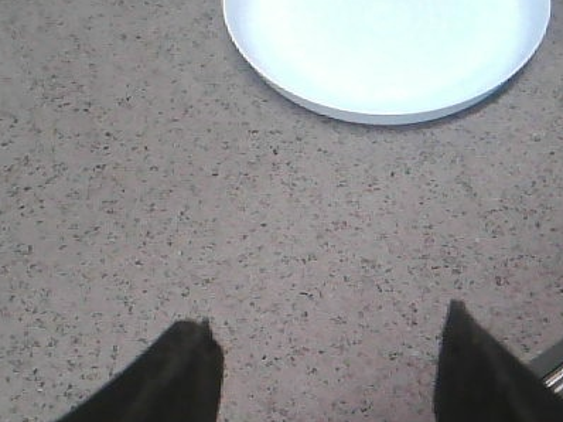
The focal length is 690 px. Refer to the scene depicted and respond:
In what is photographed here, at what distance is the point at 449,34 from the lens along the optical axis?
0.390 m

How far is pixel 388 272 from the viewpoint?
0.319 m

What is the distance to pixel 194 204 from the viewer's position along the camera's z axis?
34.7cm

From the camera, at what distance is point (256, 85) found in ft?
1.265

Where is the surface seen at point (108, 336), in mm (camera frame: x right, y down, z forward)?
(-76, 55, 314)

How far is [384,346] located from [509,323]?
57mm

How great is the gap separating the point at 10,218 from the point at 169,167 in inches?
3.13

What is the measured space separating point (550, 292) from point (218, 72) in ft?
0.697

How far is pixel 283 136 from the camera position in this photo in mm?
366

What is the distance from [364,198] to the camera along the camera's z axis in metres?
0.341

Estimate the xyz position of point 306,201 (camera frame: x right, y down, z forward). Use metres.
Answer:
(0.012, -0.005, 0.343)

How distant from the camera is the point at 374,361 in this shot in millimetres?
297

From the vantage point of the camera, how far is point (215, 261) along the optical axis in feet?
1.081

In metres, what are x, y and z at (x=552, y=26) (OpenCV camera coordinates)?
(0.157, -0.107, 0.395)

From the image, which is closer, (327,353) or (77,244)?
(327,353)

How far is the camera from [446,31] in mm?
391

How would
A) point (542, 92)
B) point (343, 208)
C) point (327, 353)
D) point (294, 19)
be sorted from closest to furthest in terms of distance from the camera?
point (327, 353), point (343, 208), point (542, 92), point (294, 19)

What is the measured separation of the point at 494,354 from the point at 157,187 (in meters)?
0.271

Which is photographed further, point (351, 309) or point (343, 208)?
point (343, 208)

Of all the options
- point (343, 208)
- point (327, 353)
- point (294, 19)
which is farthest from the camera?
point (294, 19)

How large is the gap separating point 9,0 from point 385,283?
0.963 feet

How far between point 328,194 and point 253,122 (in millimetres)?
61
